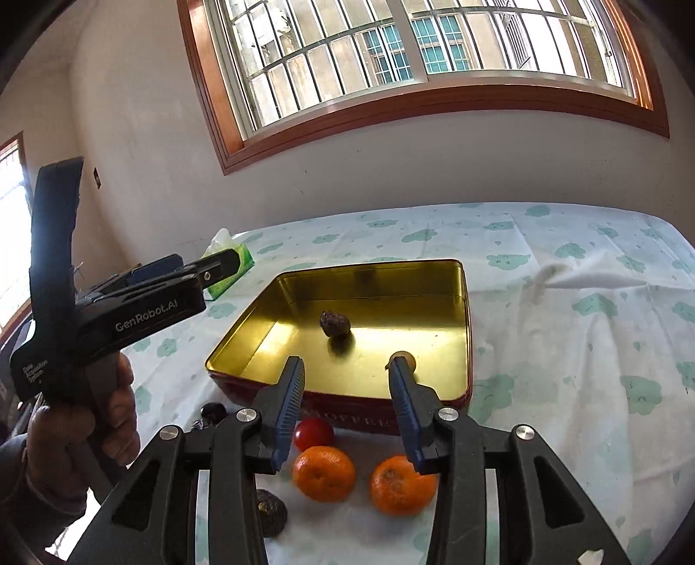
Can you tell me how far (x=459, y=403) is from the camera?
143mm

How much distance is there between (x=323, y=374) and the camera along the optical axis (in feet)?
0.838

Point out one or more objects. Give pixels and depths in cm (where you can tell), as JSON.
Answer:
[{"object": "cloud-print tablecloth", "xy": [587, 348]}, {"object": "small red fruit", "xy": [314, 433], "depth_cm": 17.5}]

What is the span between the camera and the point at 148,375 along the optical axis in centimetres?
32.1

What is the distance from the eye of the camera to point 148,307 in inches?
4.12

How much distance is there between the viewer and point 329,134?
0.666 metres

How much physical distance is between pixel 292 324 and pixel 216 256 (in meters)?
0.187

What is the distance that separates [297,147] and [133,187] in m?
1.370

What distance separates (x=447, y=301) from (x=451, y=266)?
1.68 inches

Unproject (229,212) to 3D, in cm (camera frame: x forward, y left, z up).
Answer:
(100.7, 48.8, 34.8)

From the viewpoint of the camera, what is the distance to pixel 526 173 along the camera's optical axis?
506 mm

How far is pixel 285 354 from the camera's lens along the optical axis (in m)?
0.294

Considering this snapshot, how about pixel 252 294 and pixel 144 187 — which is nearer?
pixel 252 294

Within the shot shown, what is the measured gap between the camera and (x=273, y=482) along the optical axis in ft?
0.547

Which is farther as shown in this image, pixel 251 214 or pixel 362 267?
pixel 251 214

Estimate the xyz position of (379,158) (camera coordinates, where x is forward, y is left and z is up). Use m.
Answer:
(0.660, -0.092, 0.375)

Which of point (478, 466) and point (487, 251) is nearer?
point (478, 466)

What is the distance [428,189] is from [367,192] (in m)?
0.178
